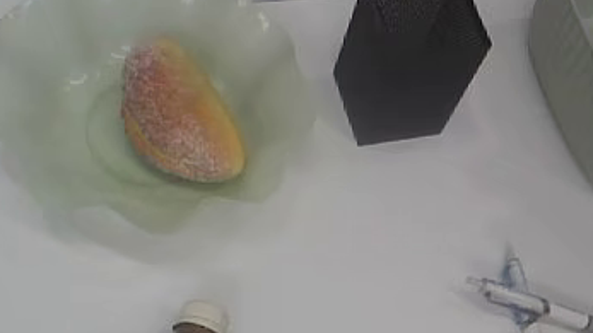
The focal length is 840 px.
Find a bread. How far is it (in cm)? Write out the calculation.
Location: (176, 120)
Opposite edges: (135, 49), (211, 181)
Apparent span = sqrt((211 - 135)**2 + (181 - 49)**2) = 152 px
True span ~ 10.3 cm
Distance = focal length * true span / apparent span = 840 * 10.3 / 152 = 56.9 cm
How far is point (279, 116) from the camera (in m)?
0.60
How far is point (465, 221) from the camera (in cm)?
63.6
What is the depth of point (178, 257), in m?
0.58
